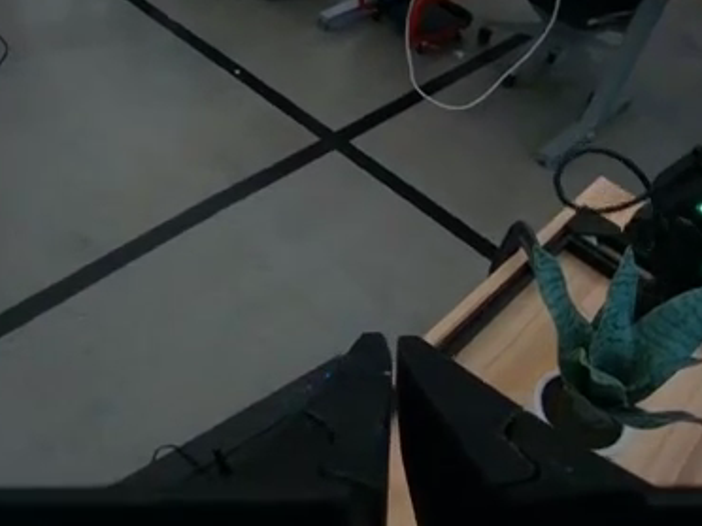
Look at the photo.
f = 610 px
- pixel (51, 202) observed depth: 191 centimetres
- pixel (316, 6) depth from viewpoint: 303 centimetres
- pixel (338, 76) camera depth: 263 centimetres
